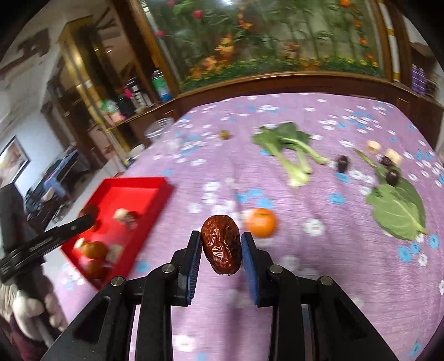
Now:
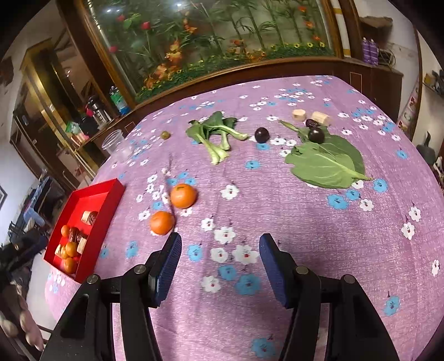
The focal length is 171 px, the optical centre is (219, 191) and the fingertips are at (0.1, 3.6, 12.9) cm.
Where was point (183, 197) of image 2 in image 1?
[265, 226]
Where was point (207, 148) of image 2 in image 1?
[282, 165]
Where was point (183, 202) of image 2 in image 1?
[263, 231]
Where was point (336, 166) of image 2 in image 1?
[408, 216]
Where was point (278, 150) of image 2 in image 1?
[358, 185]
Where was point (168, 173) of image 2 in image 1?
[236, 185]
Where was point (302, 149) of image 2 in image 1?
[382, 191]
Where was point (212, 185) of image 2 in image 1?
[292, 214]
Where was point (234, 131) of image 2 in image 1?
[313, 151]
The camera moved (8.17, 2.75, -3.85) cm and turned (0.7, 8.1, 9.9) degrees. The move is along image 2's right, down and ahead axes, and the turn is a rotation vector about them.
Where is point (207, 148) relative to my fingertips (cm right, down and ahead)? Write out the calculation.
Same point in image 1: (282, 165)
Lens distortion: too large to triangulate
Depth by eye: about 31.3 cm
Right of the camera: about -2.3 cm
Down from the camera: about -8.1 cm
Offset = (right, down, depth) - fingertips = (-2.3, -8.1, 31.3) - (0.1, 3.6, 12.9) = (-2.4, -11.7, 18.4) cm
Between the fingers? no
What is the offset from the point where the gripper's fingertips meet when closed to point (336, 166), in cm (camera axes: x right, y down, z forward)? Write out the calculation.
Same point in image 1: (408, 216)
Lens distortion: too large to triangulate
Depth by eye: about 19.1 cm
Right of the camera: about 16.0 cm
Down from the camera: about -3.5 cm
Offset = (right, down, depth) - fingertips = (16.0, -3.5, 19.1) - (0.1, 3.6, 12.9) = (15.9, -7.1, 6.2) cm
Between the fingers? no
